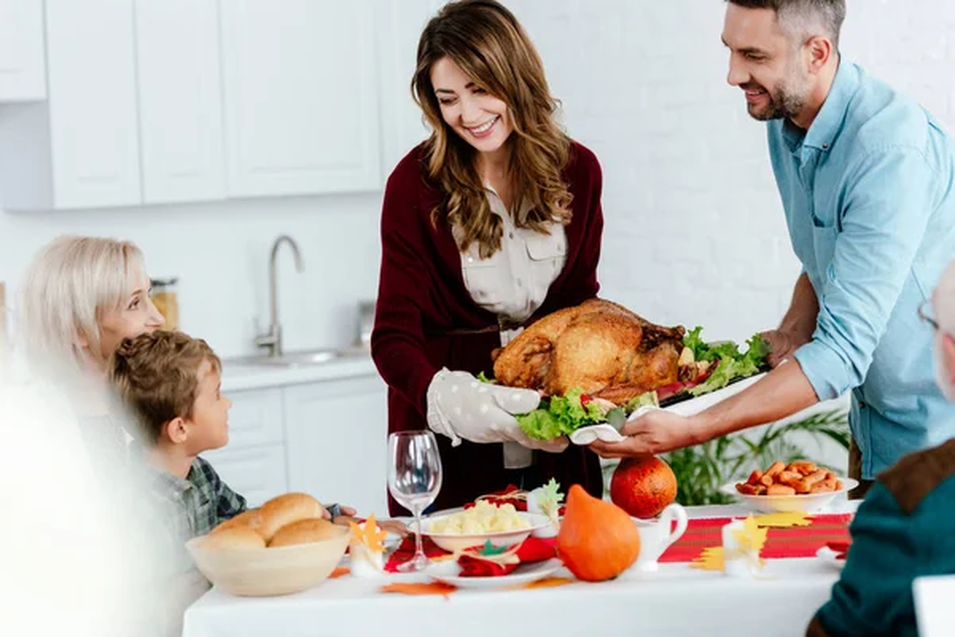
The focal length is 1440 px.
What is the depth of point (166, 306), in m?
5.164
